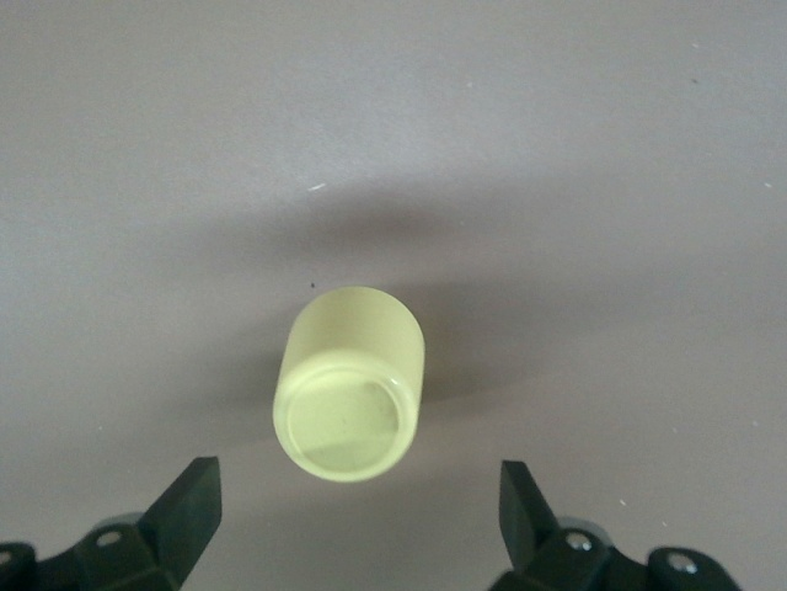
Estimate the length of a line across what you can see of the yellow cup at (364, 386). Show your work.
True size ≈ 5.7 cm
Edge pixels: (280, 372), (419, 395)
Size in the image = √((419 − 280)² + (395 − 372)²) = 141 px
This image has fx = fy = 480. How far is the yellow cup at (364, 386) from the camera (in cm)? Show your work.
Depth = focal length × true size / size in the image = 480 × 5.7 / 141 = 19.4 cm
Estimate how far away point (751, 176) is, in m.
0.252
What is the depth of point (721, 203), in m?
0.255
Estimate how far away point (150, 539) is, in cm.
11.2
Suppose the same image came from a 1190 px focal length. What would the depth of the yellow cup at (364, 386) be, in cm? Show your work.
Depth = focal length × true size / size in the image = 1190 × 5.7 / 141 = 48.1 cm
